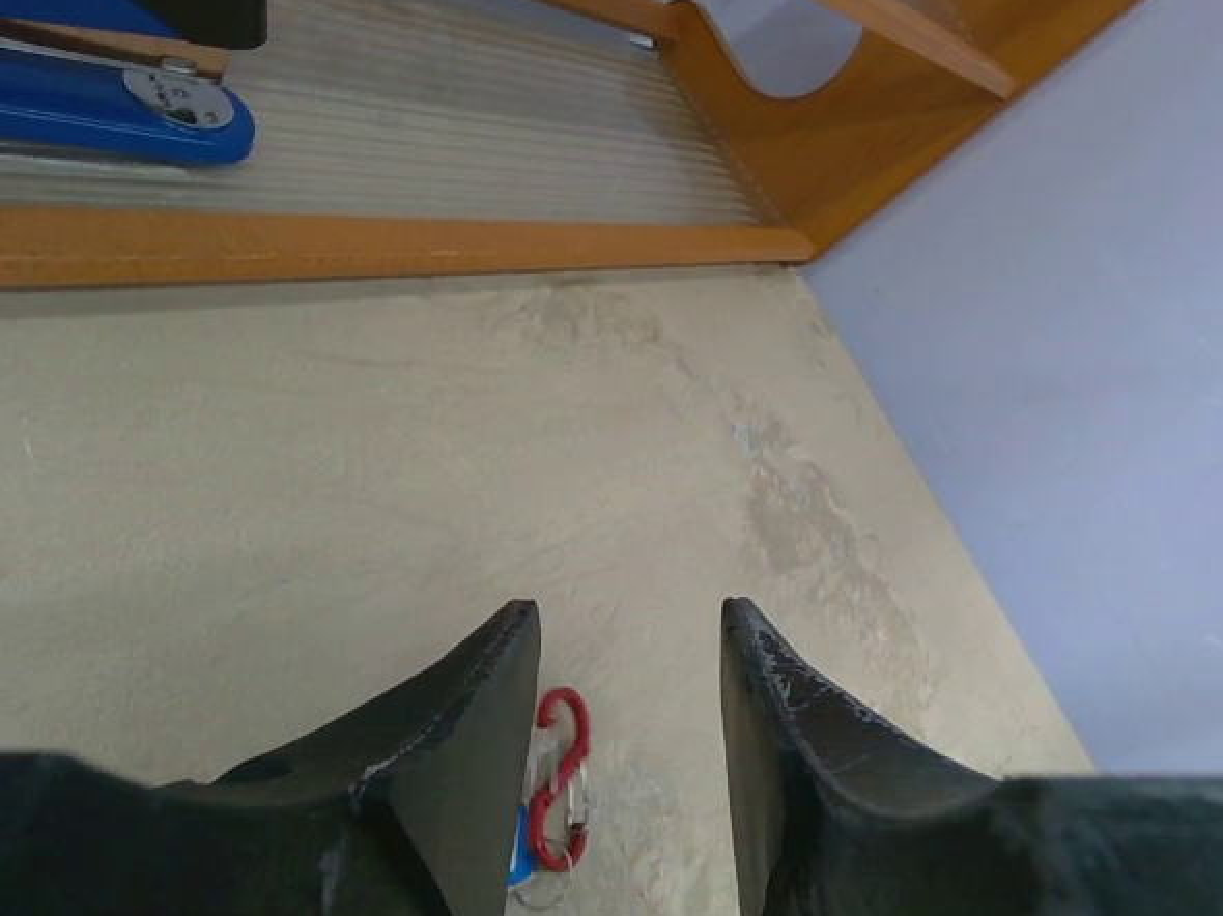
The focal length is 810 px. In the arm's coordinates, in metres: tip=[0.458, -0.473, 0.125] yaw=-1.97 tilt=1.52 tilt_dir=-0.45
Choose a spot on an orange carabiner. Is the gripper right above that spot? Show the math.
Orange carabiner: pixel (560, 863)
Spot straight below the gripper: (391, 767)
Offset right in the image ≈ 0.053 m
Offset up in the image ≈ -0.017 m
Image right, in the arm's axes = (cos(yaw), sin(yaw)) = (cos(-1.97), sin(-1.97)) = (-0.389, -0.921)
Image up, in the arm's axes = (-sin(yaw), cos(yaw)) = (0.921, -0.389)
Move = offset right × image right + offset up × image up = 0.053 × (-0.389, -0.921) + (-0.017) × (0.921, -0.389) = (-0.036, -0.042) m
Goal = tip + move = (0.458, -0.473) + (-0.036, -0.042) = (0.422, -0.515) m
Distance to move = √((-0.036)² + (-0.042)²) = 0.055 m
Lined up (within 0.02 m)? 0.055 ≥ 0.02, so no
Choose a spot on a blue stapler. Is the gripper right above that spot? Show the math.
Blue stapler: pixel (67, 96)
Spot straight below the gripper: (391, 767)
Offset right in the image ≈ -0.136 m
Offset up in the image ≈ 0.141 m
Image right, in the arm's axes = (cos(yaw), sin(yaw)) = (cos(-1.97), sin(-1.97)) = (-0.389, -0.921)
Image up, in the arm's axes = (-sin(yaw), cos(yaw)) = (0.921, -0.389)
Move = offset right × image right + offset up × image up = -0.136 × (-0.389, -0.921) + 0.141 × (0.921, -0.389) = (0.183, 0.070) m
Goal = tip + move = (0.458, -0.473) + (0.183, 0.070) = (0.641, -0.403) m
Distance to move = √(0.183² + 0.070²) = 0.196 m
Lined up (within 0.02 m)? 0.196 ≥ 0.02, so no
